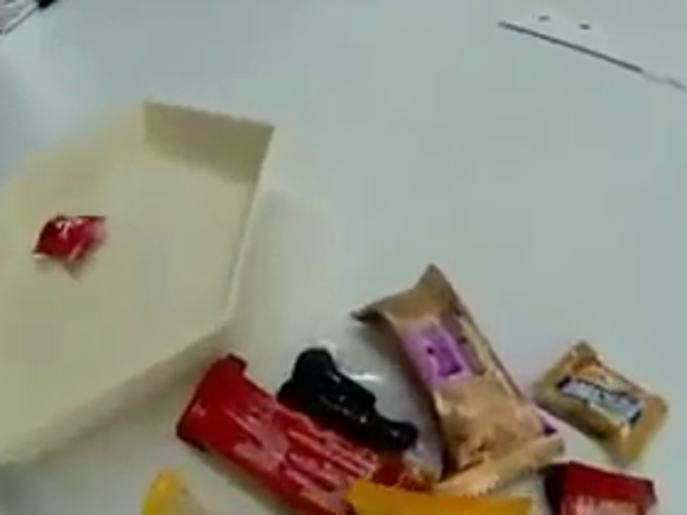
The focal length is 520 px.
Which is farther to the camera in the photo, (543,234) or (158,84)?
(158,84)

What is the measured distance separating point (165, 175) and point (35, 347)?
119 millimetres

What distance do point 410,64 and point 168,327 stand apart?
0.788ft

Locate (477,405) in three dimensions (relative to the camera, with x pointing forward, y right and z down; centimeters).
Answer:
(14.5, 3.9, 4.4)

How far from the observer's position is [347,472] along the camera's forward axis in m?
0.141

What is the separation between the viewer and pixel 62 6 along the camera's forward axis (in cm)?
83.9

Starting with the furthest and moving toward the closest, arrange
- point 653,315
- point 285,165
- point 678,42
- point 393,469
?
point 678,42, point 285,165, point 653,315, point 393,469

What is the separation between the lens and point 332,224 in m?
0.238

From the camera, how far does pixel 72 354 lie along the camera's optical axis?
20.6 cm

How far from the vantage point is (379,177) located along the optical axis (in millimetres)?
256

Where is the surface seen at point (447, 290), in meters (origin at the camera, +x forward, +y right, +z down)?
(0.181, 0.037, 0.012)

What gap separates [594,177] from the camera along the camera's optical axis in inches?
9.15

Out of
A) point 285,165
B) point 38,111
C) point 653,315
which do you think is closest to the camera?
point 653,315

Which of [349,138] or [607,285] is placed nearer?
[607,285]

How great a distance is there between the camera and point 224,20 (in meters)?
0.479

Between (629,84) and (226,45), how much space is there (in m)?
0.328

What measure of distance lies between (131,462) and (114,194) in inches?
6.48

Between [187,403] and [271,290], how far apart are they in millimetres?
59

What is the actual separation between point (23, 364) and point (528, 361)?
224 millimetres

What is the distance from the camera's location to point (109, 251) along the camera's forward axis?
0.248 m

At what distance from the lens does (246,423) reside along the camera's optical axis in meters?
0.158

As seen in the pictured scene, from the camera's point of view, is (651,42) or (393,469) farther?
(651,42)

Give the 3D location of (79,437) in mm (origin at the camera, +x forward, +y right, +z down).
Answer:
(180, -109, 68)
